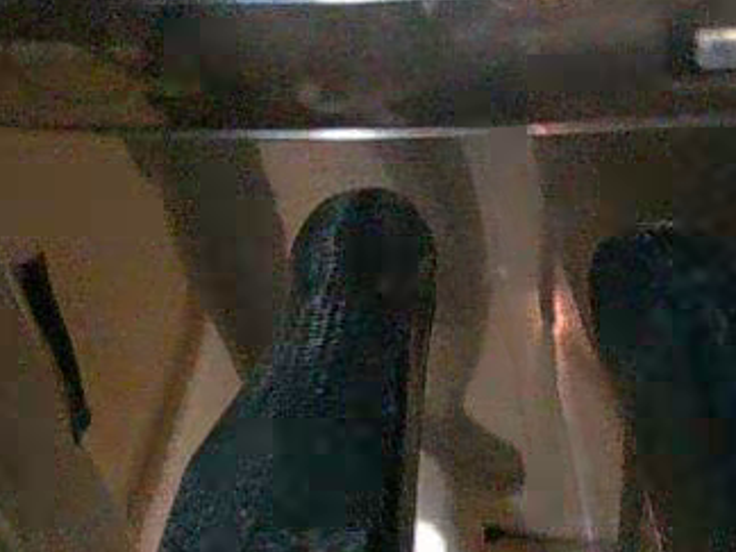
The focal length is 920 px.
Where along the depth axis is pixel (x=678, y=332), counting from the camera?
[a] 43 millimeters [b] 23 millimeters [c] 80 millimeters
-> [c] 80 millimeters
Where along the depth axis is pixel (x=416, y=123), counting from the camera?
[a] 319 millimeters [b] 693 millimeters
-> [a] 319 millimeters
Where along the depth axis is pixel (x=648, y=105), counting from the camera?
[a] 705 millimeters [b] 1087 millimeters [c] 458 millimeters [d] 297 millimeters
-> [d] 297 millimeters
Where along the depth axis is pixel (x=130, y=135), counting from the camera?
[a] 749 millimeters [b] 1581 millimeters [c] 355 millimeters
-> [c] 355 millimeters
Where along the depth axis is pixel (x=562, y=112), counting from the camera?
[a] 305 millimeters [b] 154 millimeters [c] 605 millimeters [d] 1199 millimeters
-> [a] 305 millimeters
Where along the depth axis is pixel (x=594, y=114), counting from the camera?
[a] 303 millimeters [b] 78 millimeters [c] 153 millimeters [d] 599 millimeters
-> [a] 303 millimeters
